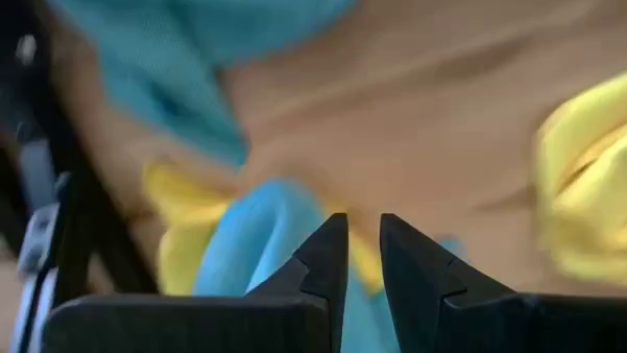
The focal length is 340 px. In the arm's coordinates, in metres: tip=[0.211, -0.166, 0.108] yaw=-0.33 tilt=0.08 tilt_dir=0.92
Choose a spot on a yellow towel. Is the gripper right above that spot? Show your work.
Yellow towel: pixel (601, 178)
Where the gripper would land: (348, 153)
Gap right in the picture ≈ 0.149 m
Gap up in the picture ≈ -0.009 m
Picture right, in the arm's axes = (cos(yaw), sin(yaw)) = (cos(-0.33), sin(-0.33)) = (0.946, -0.324)
Picture up, in the arm's axes = (-sin(yaw), cos(yaw)) = (0.324, 0.946)
Move = gap right × picture right + gap up × picture up = 0.149 × (0.946, -0.324) + (-0.009) × (0.324, 0.946) = (0.138, -0.057) m
New position = tip + move = (0.211, -0.166) + (0.138, -0.057) = (0.349, -0.223) m
Length of the move = √(0.138² + (-0.057)²) = 0.149 m
Lined up (within 0.02 m)? 0.149 ≥ 0.02, so no
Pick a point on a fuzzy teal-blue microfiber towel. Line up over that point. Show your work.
Fuzzy teal-blue microfiber towel: pixel (168, 28)
Where the gripper would land: (348, 153)
Gap right in the picture ≈ -0.098 m
Gap up in the picture ≈ 0.074 m
Picture right, in the arm's axes = (cos(yaw), sin(yaw)) = (cos(-0.33), sin(-0.33)) = (0.946, -0.324)
Picture up, in the arm's axes = (-sin(yaw), cos(yaw)) = (0.324, 0.946)
Move = gap right × picture right + gap up × picture up = -0.098 × (0.946, -0.324) + 0.074 × (0.324, 0.946) = (-0.069, 0.102) m
New position = tip + move = (0.211, -0.166) + (-0.069, 0.102) = (0.142, -0.064) m
Length of the move = √((-0.069)² + 0.102²) = 0.123 m
Lined up to begin with (within 0.02 m)? 0.123 ≥ 0.02, so no
